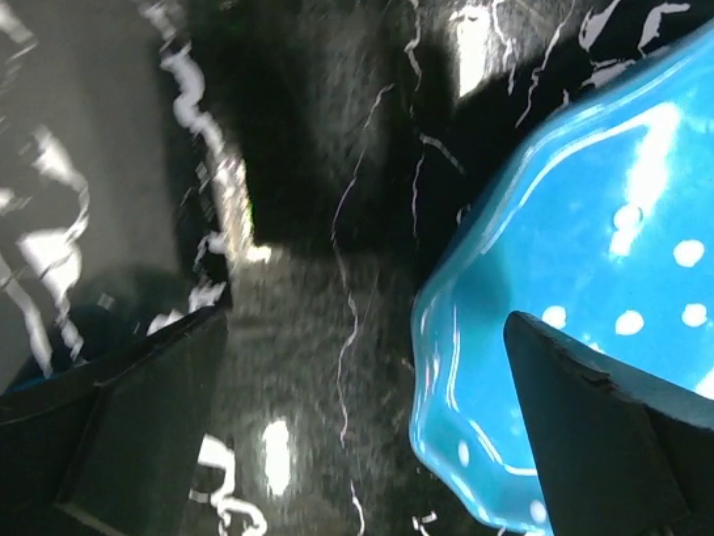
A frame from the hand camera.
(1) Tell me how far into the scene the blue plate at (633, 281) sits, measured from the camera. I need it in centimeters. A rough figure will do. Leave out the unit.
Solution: 15
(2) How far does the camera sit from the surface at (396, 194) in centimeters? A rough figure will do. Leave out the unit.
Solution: 14
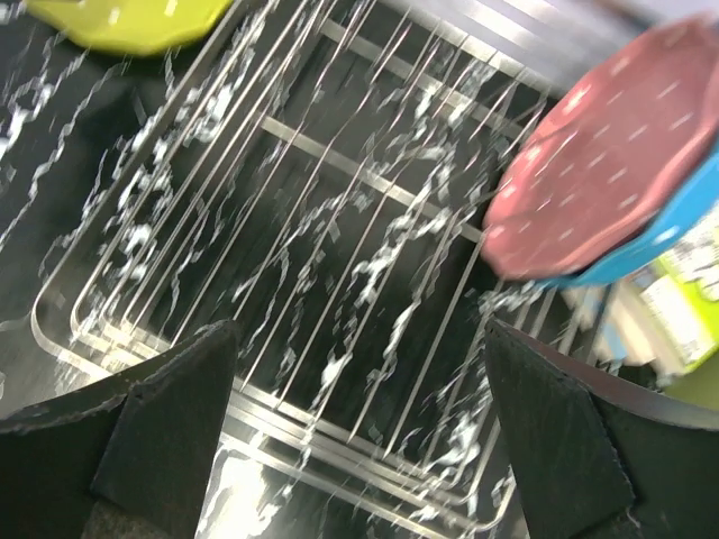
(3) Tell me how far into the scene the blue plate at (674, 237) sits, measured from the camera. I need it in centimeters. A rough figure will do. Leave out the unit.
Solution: 23
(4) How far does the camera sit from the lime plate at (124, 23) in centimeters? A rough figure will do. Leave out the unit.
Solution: 37
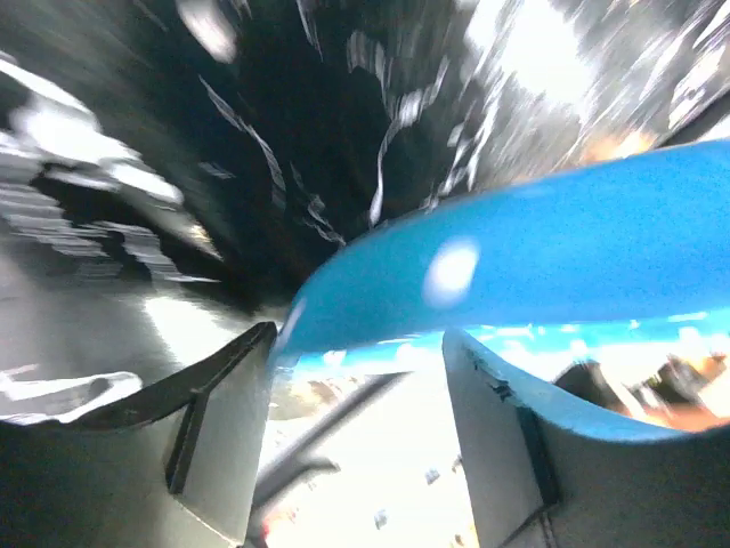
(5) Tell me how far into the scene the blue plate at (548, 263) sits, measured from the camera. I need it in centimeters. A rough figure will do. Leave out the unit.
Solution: 11
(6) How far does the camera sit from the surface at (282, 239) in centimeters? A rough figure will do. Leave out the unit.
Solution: 13
